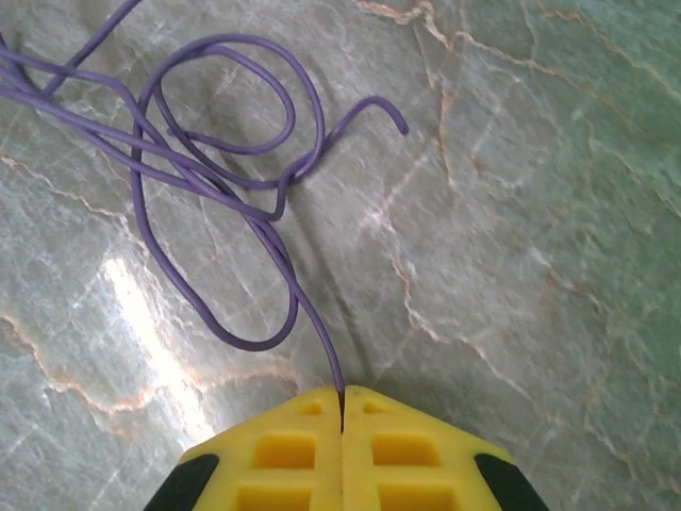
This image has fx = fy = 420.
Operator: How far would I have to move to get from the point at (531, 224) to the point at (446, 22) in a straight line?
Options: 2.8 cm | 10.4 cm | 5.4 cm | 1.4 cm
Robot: 5.4 cm
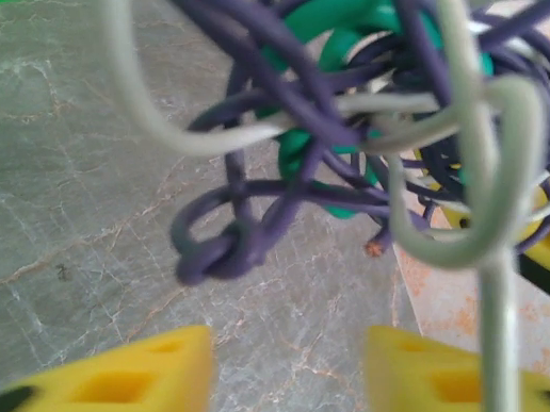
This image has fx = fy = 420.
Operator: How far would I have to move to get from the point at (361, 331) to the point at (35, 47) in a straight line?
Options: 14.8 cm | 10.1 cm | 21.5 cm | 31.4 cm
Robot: 31.4 cm
